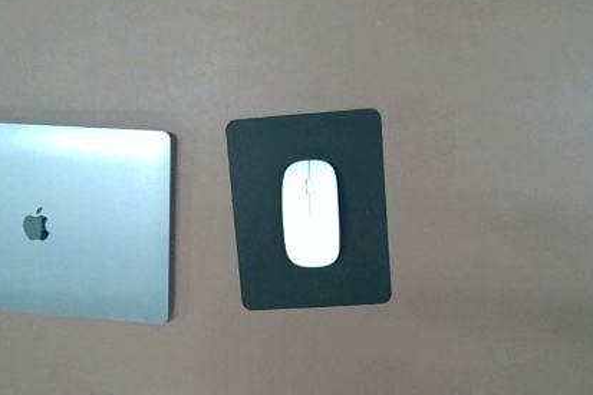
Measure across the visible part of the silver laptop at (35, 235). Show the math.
Physical size ≈ 21.1 cm
Endpoints: (31, 311), (41, 125)
Size in pixels = sqrt((41 - 31)^2 + (311 - 125)^2) = 186 px
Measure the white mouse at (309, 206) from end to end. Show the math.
Physical size ≈ 11.3 cm
Endpoints: (307, 159), (313, 267)
Size in pixels = sqrt((313 - 307)^2 + (267 - 159)^2) = 108 px
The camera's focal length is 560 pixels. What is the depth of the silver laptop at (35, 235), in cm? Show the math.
Distance from the camera = focal length * physical size / size in pixels = 560 * 21.1 / 186 = 63.5 cm
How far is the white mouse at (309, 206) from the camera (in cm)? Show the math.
Distance from the camera = focal length * physical size / size in pixels = 560 * 11.3 / 108 = 58.6 cm
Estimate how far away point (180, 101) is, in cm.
59.2
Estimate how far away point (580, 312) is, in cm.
59.3
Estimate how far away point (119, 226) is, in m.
0.606
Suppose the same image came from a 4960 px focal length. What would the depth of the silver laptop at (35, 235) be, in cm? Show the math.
Distance from the camera = focal length * physical size / size in pixels = 4960 * 21.1 / 186 = 562.7 cm
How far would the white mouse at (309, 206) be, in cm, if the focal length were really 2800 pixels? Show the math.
Distance from the camera = focal length * physical size / size in pixels = 2800 * 11.3 / 108 = 293.0 cm
